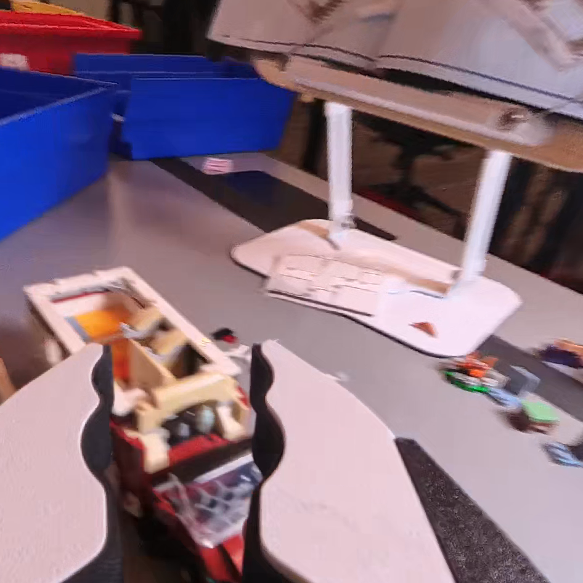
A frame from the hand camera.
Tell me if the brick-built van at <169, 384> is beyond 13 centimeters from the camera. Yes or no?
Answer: yes
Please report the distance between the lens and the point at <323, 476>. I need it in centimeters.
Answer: It's 8.4 centimeters away.
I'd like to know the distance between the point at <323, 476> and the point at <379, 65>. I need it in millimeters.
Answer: Estimated: 349 millimeters.
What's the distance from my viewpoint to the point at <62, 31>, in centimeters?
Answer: Maybe 81.8 centimeters.
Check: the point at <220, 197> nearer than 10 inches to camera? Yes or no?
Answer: no
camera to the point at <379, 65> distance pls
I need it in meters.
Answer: That's 0.382 meters.
